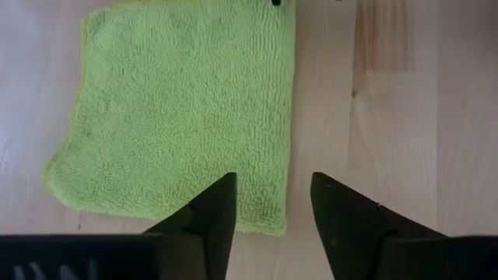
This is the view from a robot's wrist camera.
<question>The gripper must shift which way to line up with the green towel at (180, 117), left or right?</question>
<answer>For the green towel at (180, 117), it's left.</answer>
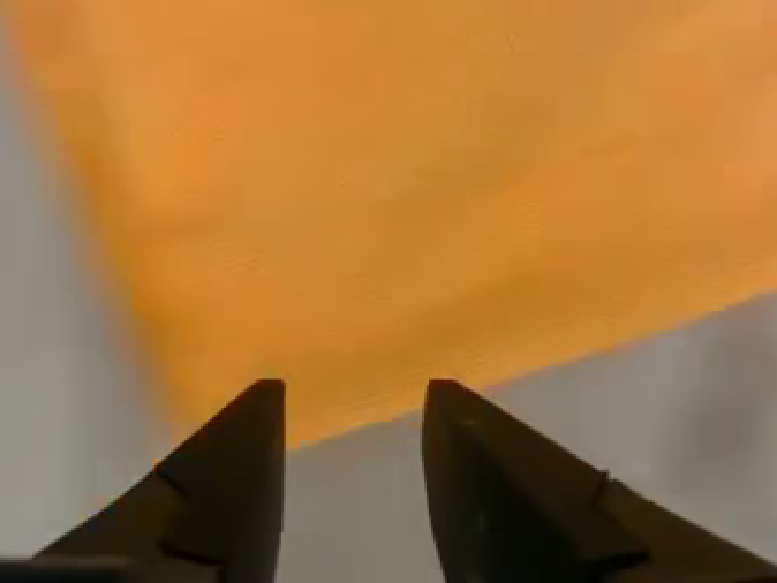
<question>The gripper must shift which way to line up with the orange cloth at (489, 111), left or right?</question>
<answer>For the orange cloth at (489, 111), it's right.</answer>
